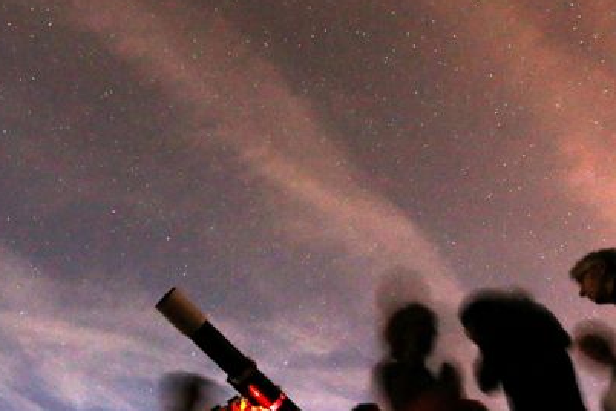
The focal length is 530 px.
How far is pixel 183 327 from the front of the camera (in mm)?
2823

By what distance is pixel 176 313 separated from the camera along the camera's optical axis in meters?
2.80

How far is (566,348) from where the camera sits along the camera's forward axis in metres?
3.12

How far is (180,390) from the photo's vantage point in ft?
13.2

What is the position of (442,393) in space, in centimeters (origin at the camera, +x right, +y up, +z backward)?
(76, -108, -306)

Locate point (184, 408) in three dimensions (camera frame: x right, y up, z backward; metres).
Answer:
(-0.94, -1.55, -3.92)

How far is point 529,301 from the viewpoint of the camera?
337 cm

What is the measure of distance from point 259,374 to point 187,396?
1.36 metres

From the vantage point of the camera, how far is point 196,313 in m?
2.87

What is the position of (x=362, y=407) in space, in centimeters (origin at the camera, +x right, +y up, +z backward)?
(36, -133, -346)

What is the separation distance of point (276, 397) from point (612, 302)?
6.21 feet

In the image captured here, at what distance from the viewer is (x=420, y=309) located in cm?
362

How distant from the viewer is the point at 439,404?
2.95 meters

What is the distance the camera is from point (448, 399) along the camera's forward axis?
299 centimetres
